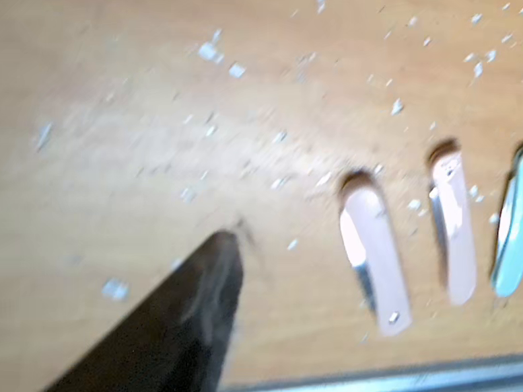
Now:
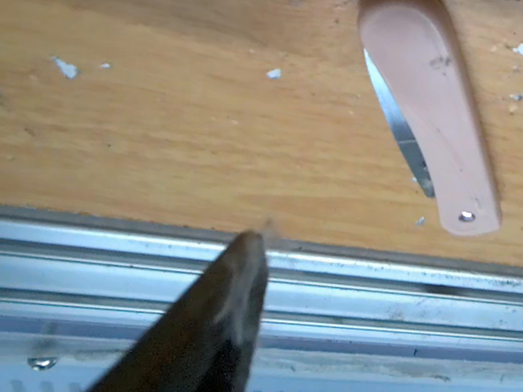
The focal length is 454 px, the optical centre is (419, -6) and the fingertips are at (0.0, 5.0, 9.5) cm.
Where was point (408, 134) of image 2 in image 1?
[366, 264]
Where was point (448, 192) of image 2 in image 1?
[384, 300]
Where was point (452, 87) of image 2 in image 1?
[385, 229]
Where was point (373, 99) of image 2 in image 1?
[342, 250]
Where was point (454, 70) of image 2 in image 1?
[385, 219]
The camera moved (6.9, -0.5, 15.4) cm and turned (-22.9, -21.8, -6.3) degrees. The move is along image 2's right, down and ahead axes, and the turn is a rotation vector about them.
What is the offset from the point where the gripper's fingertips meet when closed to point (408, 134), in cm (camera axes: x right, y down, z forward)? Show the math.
Same point in image 1: (366, 264)
Lens distortion: small
Without the rotation = (366, 264) rotated by (22.9, 21.8, 6.3) degrees = (522, 61)
Shift in x = 522 - 408 = 114 px
Pixels from centre = 522 - 419 = 103 px
Depth = (focal length · move right - pixels from centre · move ahead) / shift = (454 · 6.9 - 103 · 15.4) / 114 = (3132.6 - 1586.2) / 114 = 1546.4 / 114 = 13.6 cm
Right of the camera ≈ -0.3 cm
Down from the camera ≈ 3.9 cm
Offset = (right, down, depth) - fingertips = (-0.3, 3.9, 13.6) - (0.0, 5.0, 9.5) = (-0.3, -1.1, 4.1) cm
Is that point where the fingertips would close? no
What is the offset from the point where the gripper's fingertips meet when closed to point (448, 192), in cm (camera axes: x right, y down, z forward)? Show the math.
Same point in image 1: (384, 300)
Lens distortion: small, but non-square pixels can throw off triangulation
Estimated depth ≈ 15.2 cm
Right of the camera ≈ 1.0 cm
Down from the camera ≈ 6.2 cm
Offset = (right, down, depth) - fingertips = (1.0, 6.2, 15.2) - (0.0, 5.0, 9.5) = (1.0, 1.2, 5.7) cm
Is that point where the fingertips would close? no
